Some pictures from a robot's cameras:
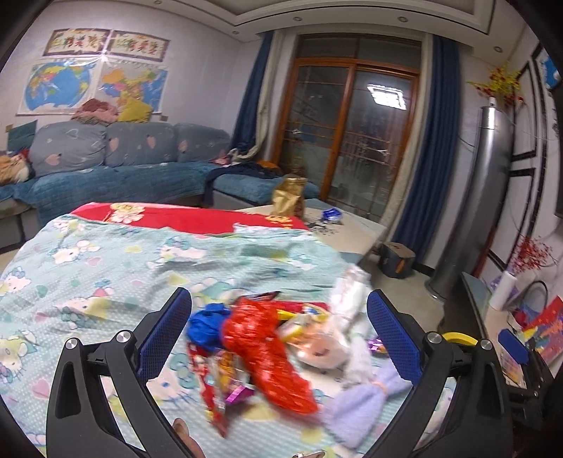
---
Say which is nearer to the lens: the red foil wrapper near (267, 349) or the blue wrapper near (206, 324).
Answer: Closer: the red foil wrapper
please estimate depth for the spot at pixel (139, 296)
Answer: About 0.8 feet from the camera.
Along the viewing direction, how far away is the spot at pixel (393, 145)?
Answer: Depth: 6.8 feet.
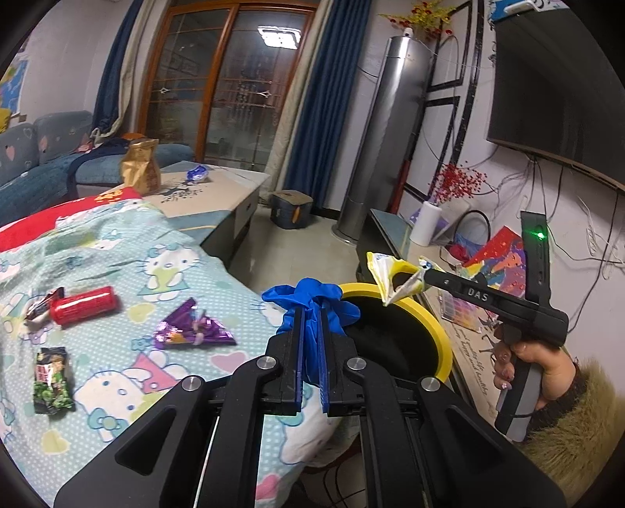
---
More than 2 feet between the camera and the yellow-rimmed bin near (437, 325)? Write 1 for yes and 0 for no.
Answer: 0
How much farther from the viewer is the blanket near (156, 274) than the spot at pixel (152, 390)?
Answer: 0.4 feet more distance.
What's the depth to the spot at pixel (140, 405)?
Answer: About 0.4 feet from the camera.
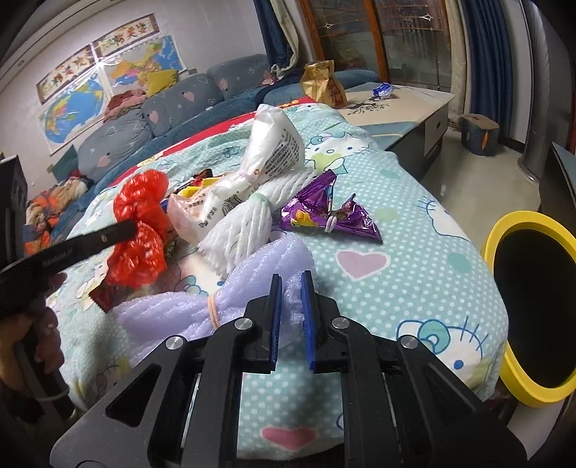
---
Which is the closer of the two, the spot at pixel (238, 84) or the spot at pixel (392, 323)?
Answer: The spot at pixel (392, 323) is nearer the lens.
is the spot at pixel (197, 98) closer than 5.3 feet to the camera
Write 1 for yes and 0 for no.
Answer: 0
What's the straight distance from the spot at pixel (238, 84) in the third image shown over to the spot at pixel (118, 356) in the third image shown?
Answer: Best guess: 9.8 feet.
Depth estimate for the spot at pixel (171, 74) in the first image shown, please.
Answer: Its depth is about 6.8 feet.
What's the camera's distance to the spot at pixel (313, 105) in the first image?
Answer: The spot at pixel (313, 105) in the first image sits about 7.9 feet away.
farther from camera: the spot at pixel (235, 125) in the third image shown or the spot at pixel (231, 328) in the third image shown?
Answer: The farther one is the spot at pixel (235, 125) in the third image shown.
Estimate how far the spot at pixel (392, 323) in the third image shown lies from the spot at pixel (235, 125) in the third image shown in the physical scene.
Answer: That's roughly 1.9 feet.
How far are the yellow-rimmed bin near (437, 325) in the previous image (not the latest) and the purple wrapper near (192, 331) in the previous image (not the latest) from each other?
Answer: roughly 1.4 feet
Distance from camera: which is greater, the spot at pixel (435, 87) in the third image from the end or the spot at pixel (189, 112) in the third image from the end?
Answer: The spot at pixel (189, 112) in the third image from the end sits farther back.
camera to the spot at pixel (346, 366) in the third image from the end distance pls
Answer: Roughly 0.7 feet from the viewpoint.
